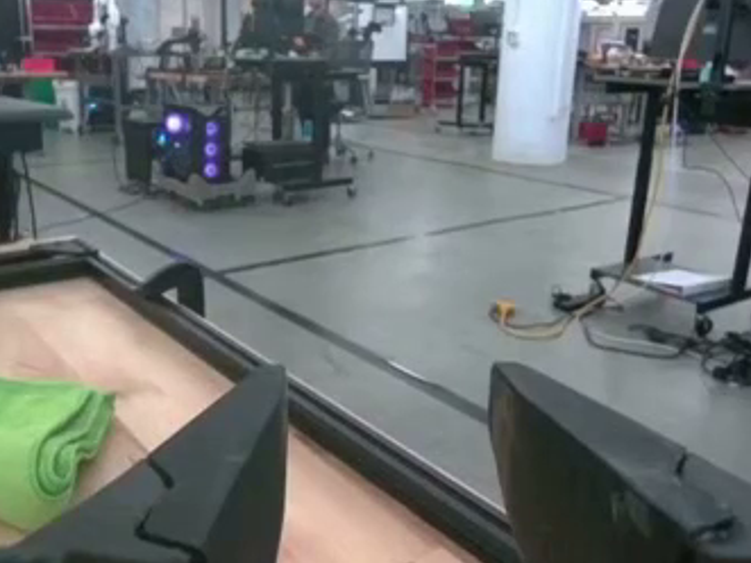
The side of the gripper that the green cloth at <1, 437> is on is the left.
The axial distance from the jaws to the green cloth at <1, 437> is 26 centimetres.
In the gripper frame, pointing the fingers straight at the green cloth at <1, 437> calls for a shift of 19 centimetres left and 19 centimetres down.
